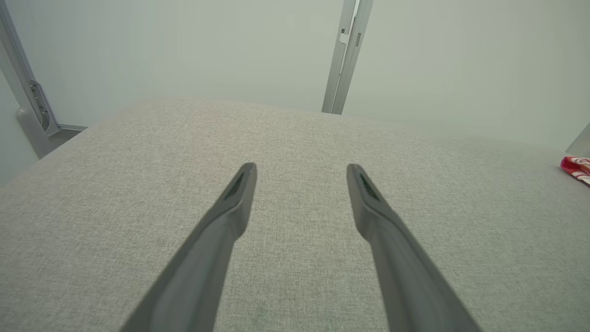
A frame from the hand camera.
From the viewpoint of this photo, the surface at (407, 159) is 33.5 centimeters away.
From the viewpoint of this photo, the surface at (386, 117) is 78.9 centimeters away.
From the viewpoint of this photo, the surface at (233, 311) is 15.4 centimeters away.
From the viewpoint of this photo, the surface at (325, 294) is 17.1 centimeters away.
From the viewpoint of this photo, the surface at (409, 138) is 40.5 centimeters away.
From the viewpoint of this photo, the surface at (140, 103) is 41.4 centimeters away.
